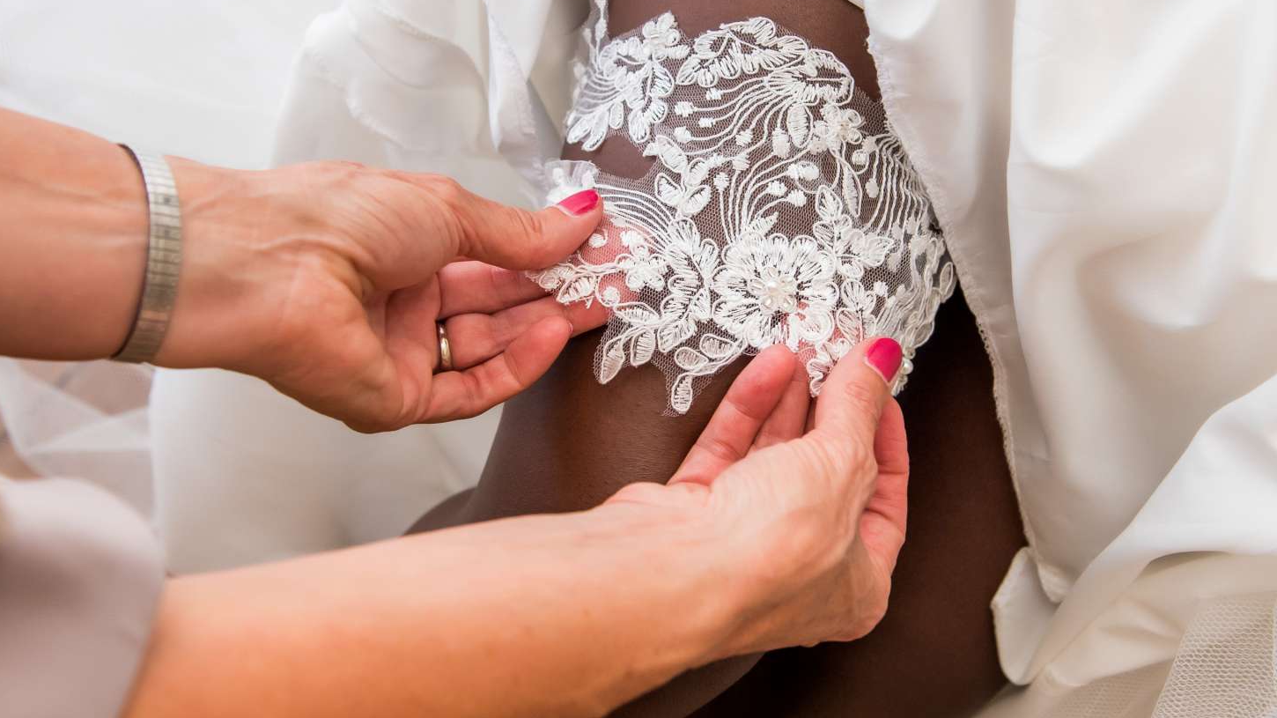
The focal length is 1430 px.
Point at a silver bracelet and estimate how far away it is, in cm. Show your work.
Location: (157, 259)
Edges: (149, 360), (161, 158)
Apparent size = √((161 - 149)² + (360 - 158)²) = 202 px
True size ≈ 6.0 cm
Distance from the camera = focal length · true size / apparent size = 1430 · 6.0 / 202 = 42.5 cm
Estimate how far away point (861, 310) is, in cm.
46.0
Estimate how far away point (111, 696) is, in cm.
28.2
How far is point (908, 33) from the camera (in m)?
0.443
